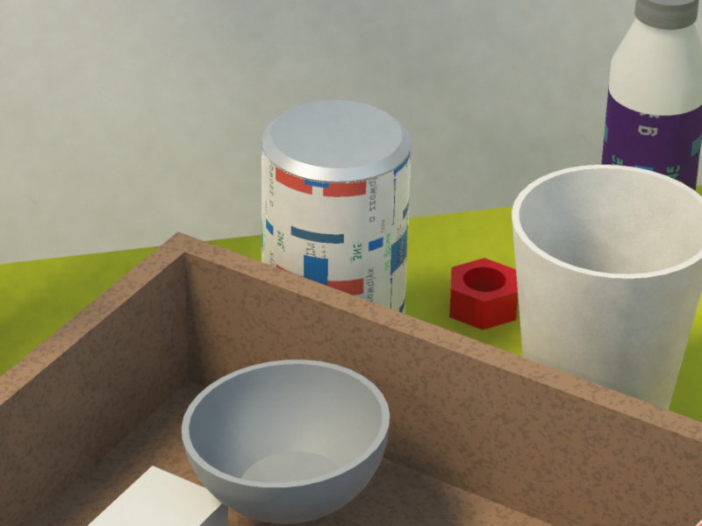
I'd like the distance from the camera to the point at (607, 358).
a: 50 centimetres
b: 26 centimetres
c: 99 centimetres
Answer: c
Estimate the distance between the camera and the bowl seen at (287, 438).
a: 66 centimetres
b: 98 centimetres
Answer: b
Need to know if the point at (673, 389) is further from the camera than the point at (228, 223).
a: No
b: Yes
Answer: a
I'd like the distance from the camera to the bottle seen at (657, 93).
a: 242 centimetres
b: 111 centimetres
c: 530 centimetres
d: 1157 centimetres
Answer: b
